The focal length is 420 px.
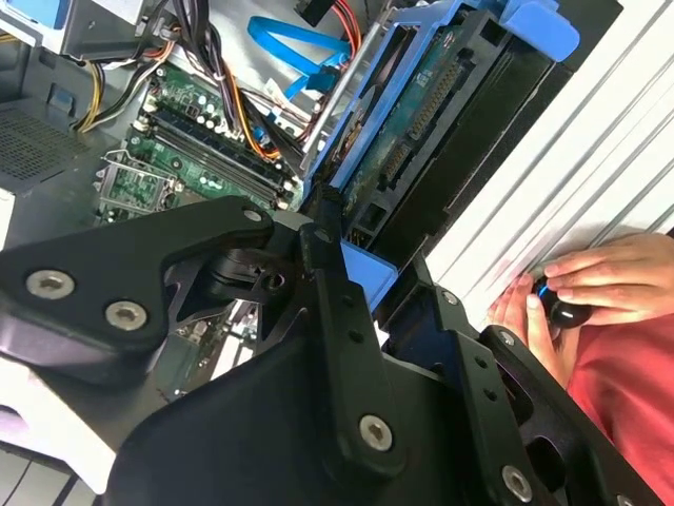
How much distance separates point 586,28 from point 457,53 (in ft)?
0.506

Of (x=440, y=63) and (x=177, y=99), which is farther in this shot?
(x=177, y=99)

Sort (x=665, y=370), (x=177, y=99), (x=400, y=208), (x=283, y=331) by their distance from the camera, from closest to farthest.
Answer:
(x=283, y=331) < (x=400, y=208) < (x=177, y=99) < (x=665, y=370)

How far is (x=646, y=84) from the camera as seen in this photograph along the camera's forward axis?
38.4 cm

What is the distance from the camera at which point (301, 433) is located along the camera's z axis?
65 mm

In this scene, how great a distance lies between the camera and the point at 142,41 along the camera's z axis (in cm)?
30.4

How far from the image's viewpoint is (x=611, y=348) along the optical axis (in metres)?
0.619

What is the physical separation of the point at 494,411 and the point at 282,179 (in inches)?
13.76

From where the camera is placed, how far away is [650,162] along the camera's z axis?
41.8cm

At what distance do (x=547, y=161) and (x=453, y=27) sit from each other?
353mm

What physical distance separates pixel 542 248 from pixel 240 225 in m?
0.445

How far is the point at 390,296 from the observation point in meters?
0.134

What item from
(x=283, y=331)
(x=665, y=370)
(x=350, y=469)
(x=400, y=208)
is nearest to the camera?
(x=350, y=469)

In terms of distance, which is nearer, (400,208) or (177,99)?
(400,208)

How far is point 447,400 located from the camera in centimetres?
8.5

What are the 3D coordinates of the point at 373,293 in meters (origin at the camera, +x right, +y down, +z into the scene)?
(0.012, 0.013, 0.128)

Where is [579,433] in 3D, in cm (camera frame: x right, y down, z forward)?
(5.3, 4.0, 9.0)

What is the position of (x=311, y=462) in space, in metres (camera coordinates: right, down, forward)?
(-0.004, 0.031, 0.062)

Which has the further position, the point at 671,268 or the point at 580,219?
the point at 580,219

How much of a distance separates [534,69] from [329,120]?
176 millimetres

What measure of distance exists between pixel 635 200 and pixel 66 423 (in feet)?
1.725

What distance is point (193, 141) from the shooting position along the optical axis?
1.301ft

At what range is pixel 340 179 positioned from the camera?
15.8 cm
